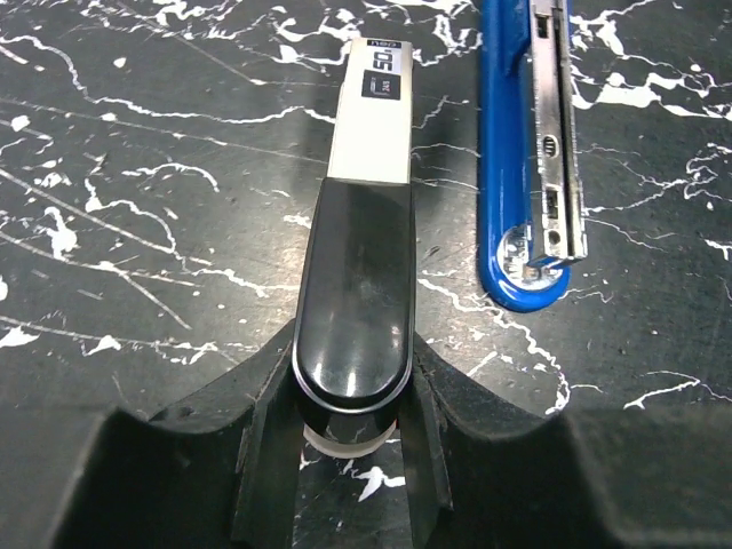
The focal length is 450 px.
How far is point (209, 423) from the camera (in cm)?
6.8
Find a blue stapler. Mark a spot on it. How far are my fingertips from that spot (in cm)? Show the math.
Where the fingertips would meet: pixel (352, 334), depth ≈ 14.9 cm
Blue stapler: pixel (532, 237), depth ≈ 16.8 cm
Forward = object depth - fingertip depth = 16.8 - 14.9 = 1.9 cm
Right of the fingertips ≈ 6.7 cm
Down from the fingertips ≈ -3.4 cm
Straight-line distance = √(forward² + right² + down²) = √(1.9² + 6.7² + (-3.4)²) = 7.7 cm
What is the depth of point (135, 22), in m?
0.200
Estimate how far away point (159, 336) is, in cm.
17.5
